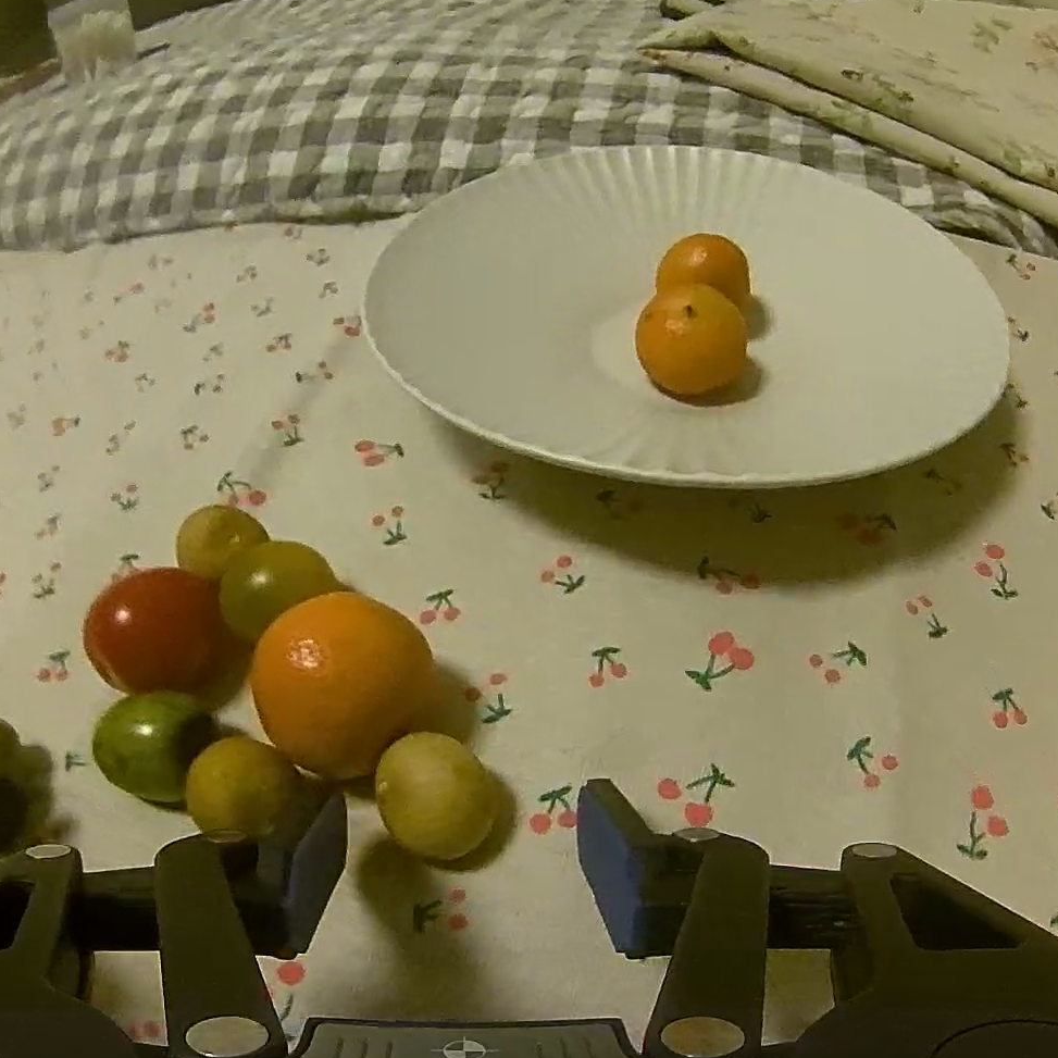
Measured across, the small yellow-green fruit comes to 3 centimeters.
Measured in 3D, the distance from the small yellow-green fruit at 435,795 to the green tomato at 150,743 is 7 centimeters.
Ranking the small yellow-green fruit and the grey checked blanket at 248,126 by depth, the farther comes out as the grey checked blanket.
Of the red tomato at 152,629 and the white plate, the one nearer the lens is the red tomato.
